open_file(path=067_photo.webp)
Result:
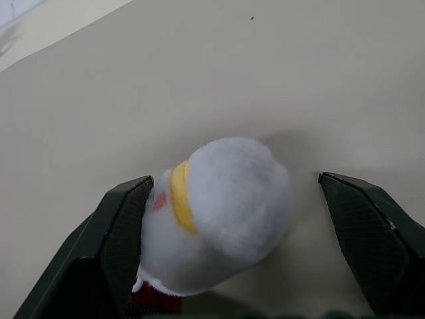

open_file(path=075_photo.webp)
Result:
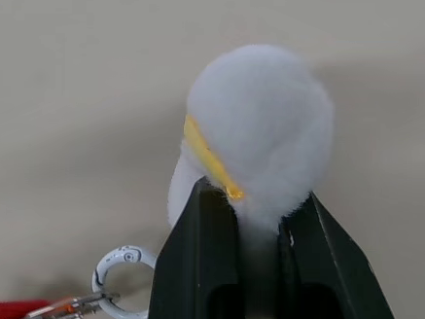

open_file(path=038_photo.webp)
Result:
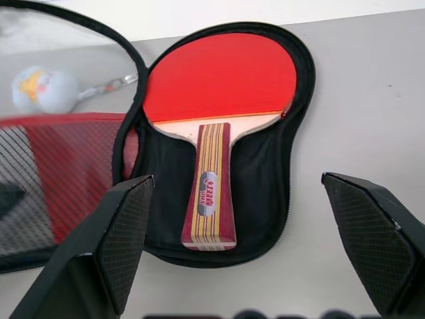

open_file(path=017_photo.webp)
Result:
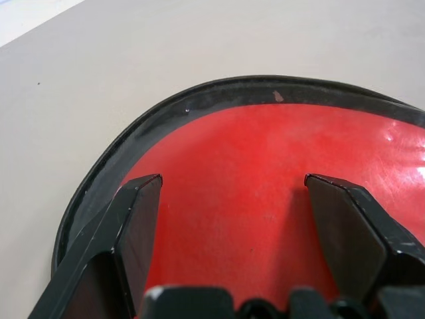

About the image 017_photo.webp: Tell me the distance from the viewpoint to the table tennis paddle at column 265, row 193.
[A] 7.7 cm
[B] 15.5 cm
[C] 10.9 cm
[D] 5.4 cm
[C] 10.9 cm
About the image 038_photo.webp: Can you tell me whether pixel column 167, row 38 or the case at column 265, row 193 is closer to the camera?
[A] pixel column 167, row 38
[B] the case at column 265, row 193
[B] the case at column 265, row 193
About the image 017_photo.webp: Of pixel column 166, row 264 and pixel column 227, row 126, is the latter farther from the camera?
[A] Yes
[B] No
[A] Yes
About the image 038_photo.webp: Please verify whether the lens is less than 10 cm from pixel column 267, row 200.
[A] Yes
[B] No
[B] No
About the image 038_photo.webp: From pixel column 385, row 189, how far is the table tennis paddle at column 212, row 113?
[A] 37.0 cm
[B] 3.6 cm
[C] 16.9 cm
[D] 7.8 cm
[C] 16.9 cm
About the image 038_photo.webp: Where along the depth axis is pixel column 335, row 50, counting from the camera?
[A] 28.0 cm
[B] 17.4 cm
[A] 28.0 cm
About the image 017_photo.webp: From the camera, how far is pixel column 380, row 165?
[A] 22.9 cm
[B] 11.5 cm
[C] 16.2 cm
[B] 11.5 cm
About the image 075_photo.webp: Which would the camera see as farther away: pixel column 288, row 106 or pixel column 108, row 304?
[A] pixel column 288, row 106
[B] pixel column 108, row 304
[B] pixel column 108, row 304
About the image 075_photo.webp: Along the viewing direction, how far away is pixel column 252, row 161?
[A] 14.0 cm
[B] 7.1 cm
[B] 7.1 cm
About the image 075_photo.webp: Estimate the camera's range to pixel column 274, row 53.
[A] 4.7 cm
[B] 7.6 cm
[B] 7.6 cm
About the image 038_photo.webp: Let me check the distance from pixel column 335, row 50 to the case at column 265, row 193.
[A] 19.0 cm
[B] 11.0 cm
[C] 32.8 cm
[A] 19.0 cm
